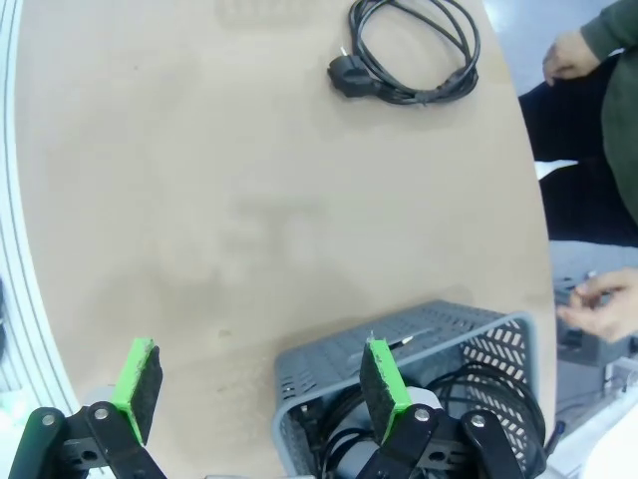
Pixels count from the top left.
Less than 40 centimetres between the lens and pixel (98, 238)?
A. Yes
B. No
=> A
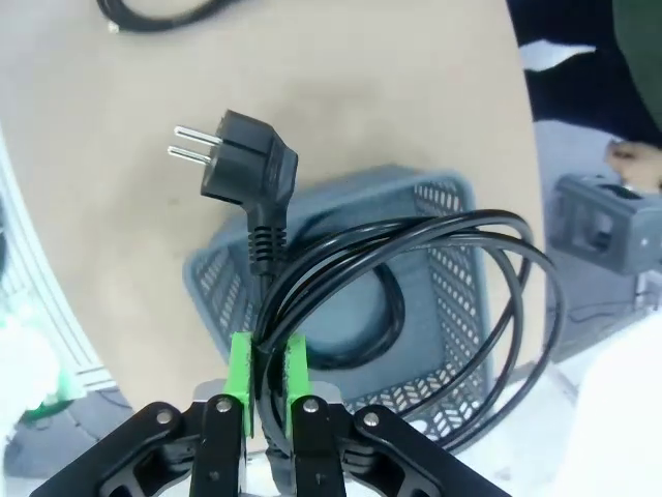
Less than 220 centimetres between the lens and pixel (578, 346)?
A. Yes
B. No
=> A
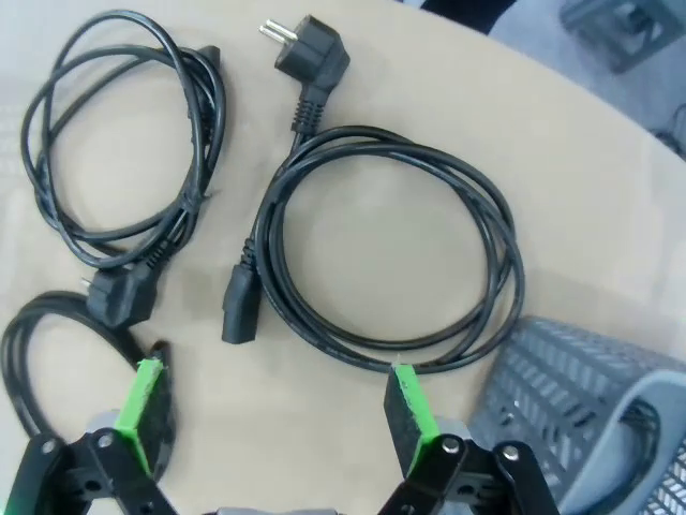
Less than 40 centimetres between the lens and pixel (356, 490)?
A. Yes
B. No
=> A
